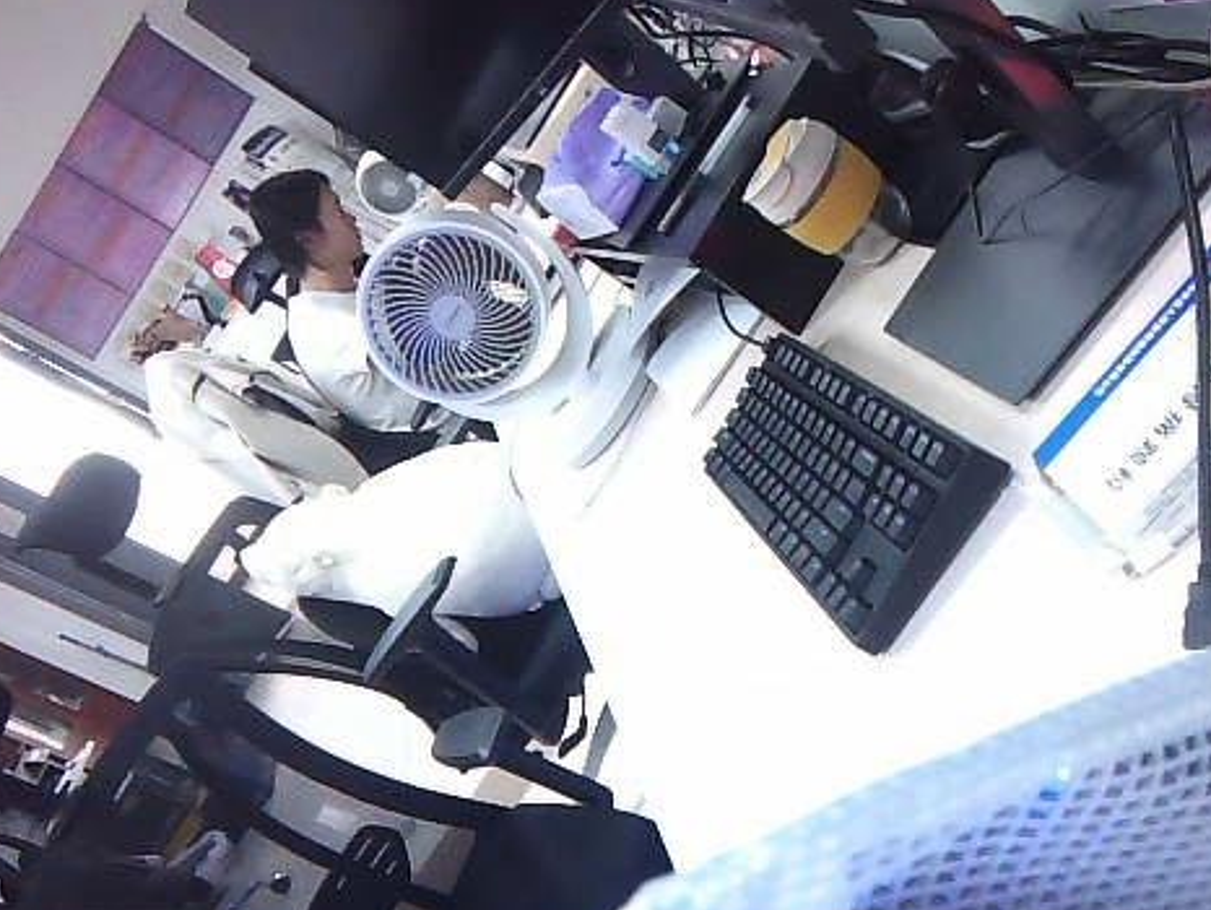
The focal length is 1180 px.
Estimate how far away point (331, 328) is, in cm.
287.4
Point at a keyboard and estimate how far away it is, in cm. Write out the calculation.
Position in the image: (866, 495)
Opposite edges: (793, 571), (894, 398)
Size in the image = sqrt((894 - 793)^2 + (571 - 398)^2) = 200 px
Actual size: about 13.3 cm
Distance = focal length * actual size / size in the image = 1180 * 13.3 / 200 = 78.5 cm
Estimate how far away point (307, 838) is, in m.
1.830
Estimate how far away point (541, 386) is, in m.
1.321
